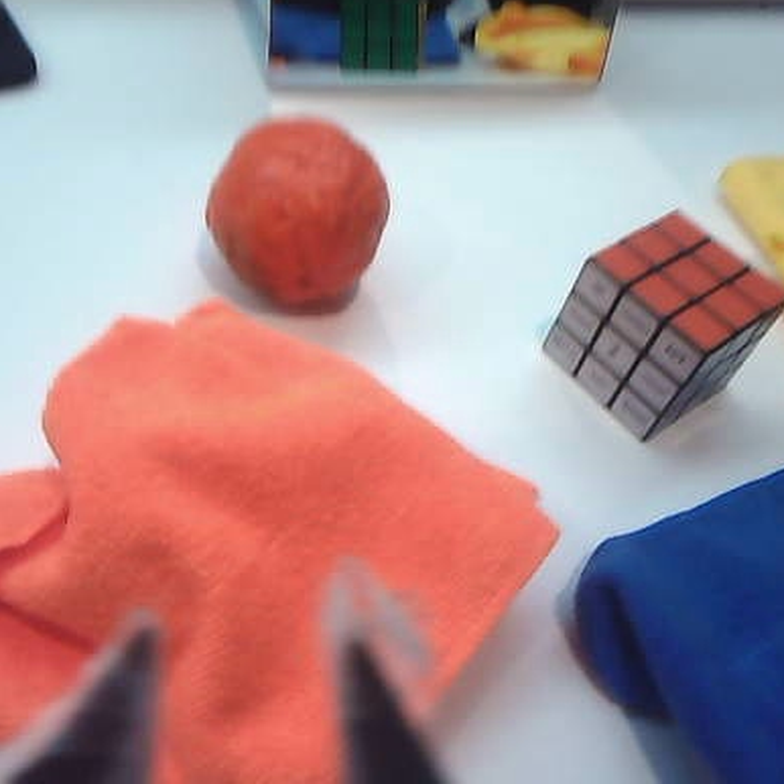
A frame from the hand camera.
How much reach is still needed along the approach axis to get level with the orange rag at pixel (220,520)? 13.3 centimetres
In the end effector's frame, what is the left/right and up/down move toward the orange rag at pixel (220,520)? 2.5 centimetres left; 10.3 centimetres down
